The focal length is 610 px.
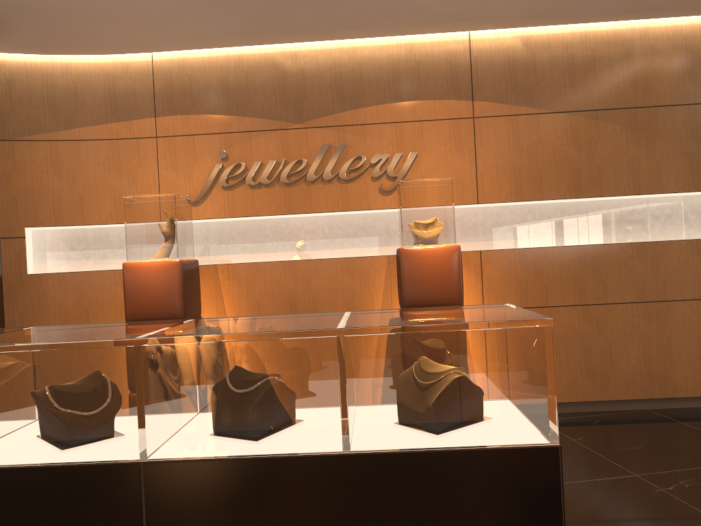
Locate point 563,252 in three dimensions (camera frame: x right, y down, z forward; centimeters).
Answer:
(183, -9, 522)

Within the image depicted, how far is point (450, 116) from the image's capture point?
17.2 ft

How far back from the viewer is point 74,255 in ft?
17.4

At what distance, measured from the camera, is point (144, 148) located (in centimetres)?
536

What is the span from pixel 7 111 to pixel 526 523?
526cm

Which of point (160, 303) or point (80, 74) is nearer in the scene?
point (160, 303)

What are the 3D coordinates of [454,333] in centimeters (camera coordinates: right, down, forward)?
(31, 21, 180)

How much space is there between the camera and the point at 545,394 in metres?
1.79

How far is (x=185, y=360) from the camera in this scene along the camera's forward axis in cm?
183

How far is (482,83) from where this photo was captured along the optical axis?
524cm

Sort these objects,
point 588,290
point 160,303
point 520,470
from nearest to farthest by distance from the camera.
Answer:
point 520,470
point 160,303
point 588,290

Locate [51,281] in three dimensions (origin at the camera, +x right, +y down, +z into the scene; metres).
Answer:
(-2.59, 0.16, 5.27)

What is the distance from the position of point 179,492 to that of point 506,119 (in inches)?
171

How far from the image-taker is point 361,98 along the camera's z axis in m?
5.29

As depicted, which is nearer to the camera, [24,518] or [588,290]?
[24,518]

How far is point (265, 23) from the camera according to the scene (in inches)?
187

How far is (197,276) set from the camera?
4893mm

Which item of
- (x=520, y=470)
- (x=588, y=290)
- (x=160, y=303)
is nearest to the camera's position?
(x=520, y=470)

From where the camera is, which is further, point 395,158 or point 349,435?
point 395,158

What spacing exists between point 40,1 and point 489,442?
419 centimetres

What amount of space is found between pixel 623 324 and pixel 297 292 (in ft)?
9.26

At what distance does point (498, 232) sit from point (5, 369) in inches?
164

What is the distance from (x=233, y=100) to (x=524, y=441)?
4327 mm
